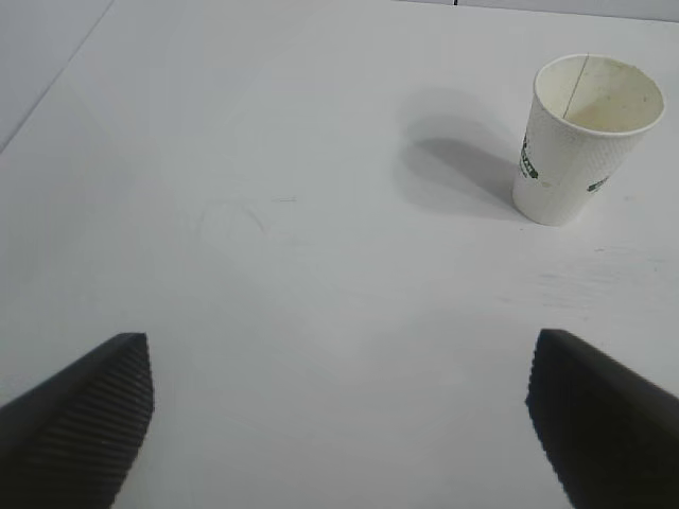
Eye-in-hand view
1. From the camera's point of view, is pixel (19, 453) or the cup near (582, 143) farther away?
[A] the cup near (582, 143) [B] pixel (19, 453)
A
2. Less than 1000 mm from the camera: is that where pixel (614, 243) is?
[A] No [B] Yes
B
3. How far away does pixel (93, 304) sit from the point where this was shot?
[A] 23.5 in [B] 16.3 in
B
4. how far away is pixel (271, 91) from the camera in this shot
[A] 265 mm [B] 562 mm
B
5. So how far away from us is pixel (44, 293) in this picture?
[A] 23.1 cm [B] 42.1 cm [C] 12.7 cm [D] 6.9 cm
B
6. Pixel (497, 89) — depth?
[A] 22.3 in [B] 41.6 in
A
